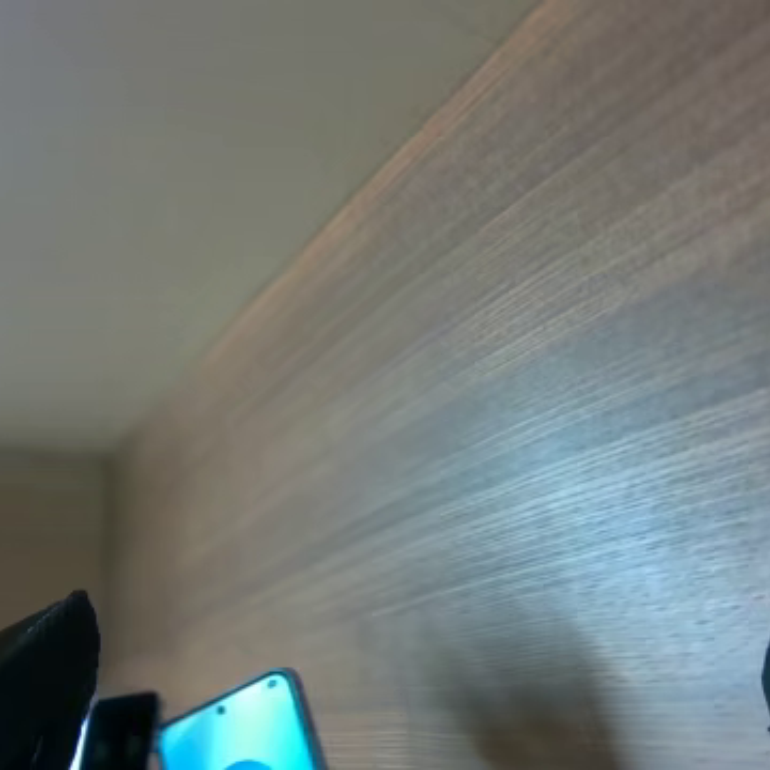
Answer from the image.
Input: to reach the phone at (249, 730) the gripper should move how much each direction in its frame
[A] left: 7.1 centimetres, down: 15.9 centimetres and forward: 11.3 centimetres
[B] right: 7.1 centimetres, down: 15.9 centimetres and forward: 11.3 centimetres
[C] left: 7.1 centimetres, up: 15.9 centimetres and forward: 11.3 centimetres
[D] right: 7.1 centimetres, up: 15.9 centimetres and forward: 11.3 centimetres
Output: A
